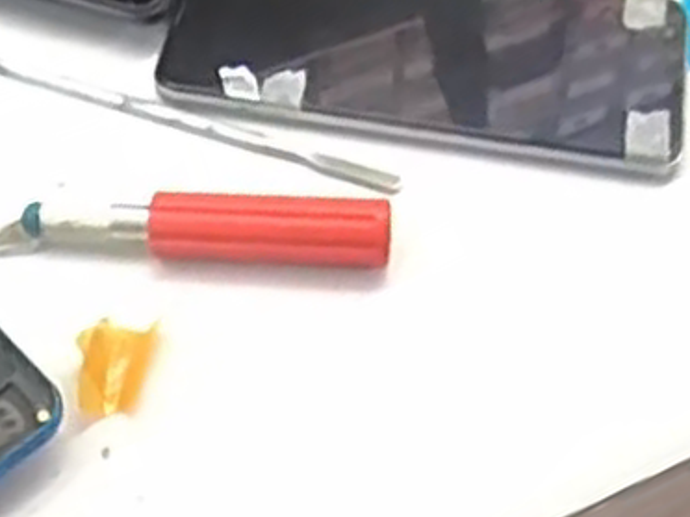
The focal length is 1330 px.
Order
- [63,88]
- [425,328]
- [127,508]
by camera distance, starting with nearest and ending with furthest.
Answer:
[127,508]
[425,328]
[63,88]

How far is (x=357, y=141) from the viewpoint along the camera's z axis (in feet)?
1.33

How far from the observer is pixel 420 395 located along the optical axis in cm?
35.7

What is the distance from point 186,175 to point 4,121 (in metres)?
0.06

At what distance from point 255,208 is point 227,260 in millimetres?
17

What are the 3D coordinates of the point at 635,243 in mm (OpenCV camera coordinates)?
(82, -4, 389)

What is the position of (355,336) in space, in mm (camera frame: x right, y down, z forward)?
(3, 21, 366)

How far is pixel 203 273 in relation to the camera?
37.3cm

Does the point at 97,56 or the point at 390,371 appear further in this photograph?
the point at 97,56

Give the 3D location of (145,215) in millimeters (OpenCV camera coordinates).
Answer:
(-55, -12, 368)

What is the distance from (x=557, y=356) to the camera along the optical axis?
366 mm

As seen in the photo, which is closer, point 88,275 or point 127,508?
point 127,508

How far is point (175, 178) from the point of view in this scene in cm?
39.4

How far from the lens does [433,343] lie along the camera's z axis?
1.205 ft

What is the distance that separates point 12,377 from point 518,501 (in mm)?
131

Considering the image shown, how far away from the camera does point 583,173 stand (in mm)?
404

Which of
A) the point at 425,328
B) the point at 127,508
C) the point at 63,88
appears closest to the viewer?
the point at 127,508

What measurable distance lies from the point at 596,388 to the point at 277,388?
84 mm

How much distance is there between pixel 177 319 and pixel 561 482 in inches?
4.30

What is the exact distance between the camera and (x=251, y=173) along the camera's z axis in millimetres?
396

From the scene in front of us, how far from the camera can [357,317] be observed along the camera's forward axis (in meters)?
0.37

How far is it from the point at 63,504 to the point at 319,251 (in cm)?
9.7

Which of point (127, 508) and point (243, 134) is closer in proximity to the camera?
point (127, 508)
